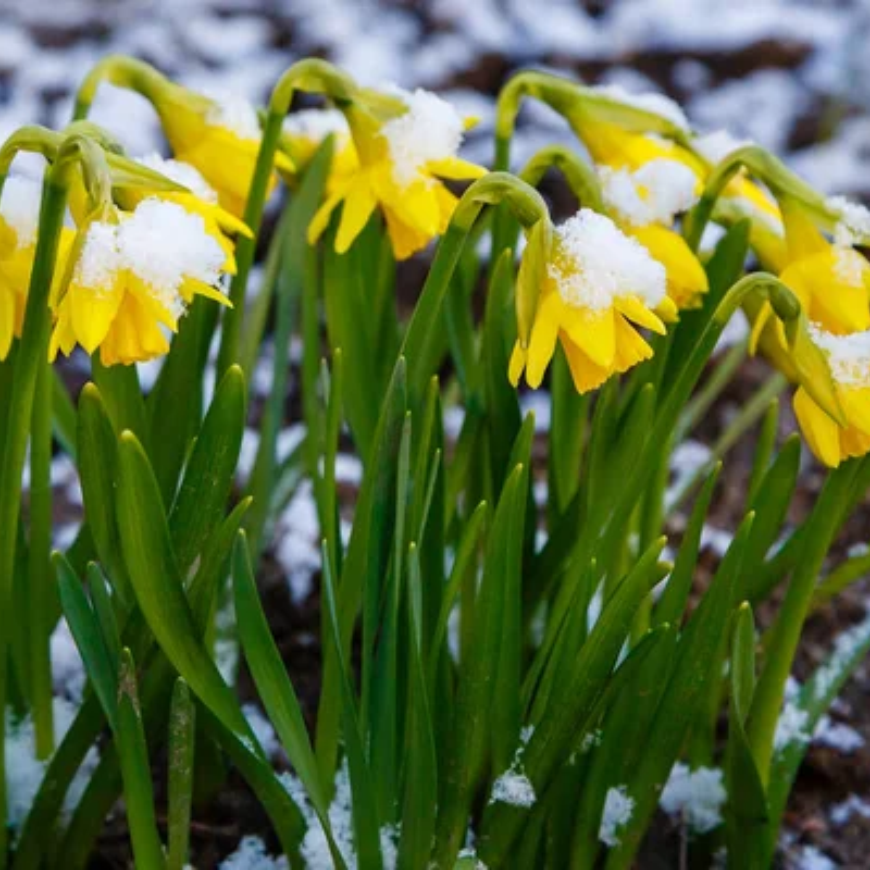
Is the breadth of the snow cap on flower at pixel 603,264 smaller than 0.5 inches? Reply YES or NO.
NO
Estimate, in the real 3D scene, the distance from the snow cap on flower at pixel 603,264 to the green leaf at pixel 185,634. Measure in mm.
about 130 millimetres
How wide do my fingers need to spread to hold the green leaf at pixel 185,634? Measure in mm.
about 9 millimetres
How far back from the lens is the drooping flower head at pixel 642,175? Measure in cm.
about 55.3 centimetres
